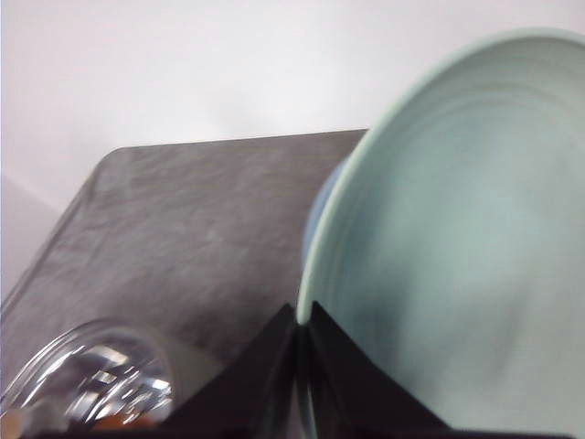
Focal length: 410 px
Could you estimate how far pixel (x=190, y=232) is from the camera, in cm? Format: JSON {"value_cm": 66.8}
Could you tell me how far apart pixel (x=461, y=79) and pixel (x=353, y=279) really are, in cm? Format: JSON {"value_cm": 7.8}
Checking: how far is pixel (x=353, y=279) from my camera right now, in cm? Format: JSON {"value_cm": 14.6}
Pixel (x=324, y=423) or pixel (x=381, y=290), farther from camera? Format: JSON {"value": "pixel (x=381, y=290)"}
I want to know how far pixel (x=477, y=60) is from the camera. Measure in cm. Format: JSON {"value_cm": 13.8}
